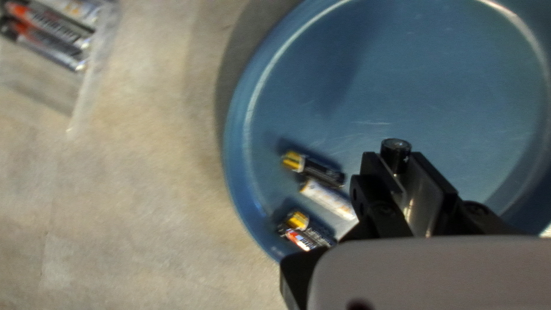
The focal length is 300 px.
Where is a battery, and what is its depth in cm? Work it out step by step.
Location: (395, 150)
Endpoints: (380, 151), (408, 159)
Span in pixels = √((408 - 380)² + (159 - 151)²) = 29 px
Real span ≈ 1.3 cm
Distance from the camera = focal length · real span / span in pixels = 300 · 1.3 / 29 = 13.4 cm
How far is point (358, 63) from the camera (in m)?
0.202
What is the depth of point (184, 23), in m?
0.197
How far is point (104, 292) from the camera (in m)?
0.299
